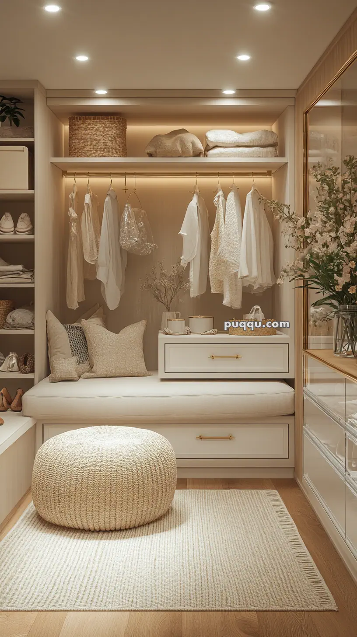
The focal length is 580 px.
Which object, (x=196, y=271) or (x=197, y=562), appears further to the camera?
(x=196, y=271)

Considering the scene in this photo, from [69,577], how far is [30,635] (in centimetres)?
39

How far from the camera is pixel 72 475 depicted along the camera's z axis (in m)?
2.77

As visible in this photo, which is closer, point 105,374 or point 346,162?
point 346,162

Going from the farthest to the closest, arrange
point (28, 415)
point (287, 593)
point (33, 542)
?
point (28, 415)
point (33, 542)
point (287, 593)

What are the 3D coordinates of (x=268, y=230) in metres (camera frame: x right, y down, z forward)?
(0.63, -0.61, 4.07)

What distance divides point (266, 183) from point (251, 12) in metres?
1.86

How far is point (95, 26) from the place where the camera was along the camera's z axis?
9.09 ft

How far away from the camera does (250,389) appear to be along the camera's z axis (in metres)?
3.62

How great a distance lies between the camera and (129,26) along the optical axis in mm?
2768

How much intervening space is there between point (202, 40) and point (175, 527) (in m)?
2.44

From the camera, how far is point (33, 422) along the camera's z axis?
11.6ft

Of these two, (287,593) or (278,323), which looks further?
(278,323)

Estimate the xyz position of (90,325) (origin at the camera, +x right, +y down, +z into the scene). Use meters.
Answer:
(-0.59, 0.05, 3.93)

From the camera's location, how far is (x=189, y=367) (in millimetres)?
3811

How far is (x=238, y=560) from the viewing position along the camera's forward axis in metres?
2.56

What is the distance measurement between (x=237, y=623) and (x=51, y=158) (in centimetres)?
302

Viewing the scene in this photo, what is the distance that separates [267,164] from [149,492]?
229 cm

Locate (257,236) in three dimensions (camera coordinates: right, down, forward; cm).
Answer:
(55, -56, 402)

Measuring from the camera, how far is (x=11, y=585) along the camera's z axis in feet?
7.75

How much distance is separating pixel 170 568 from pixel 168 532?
364 millimetres

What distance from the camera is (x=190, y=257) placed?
4.06 meters

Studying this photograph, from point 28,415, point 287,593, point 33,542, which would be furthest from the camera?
point 28,415
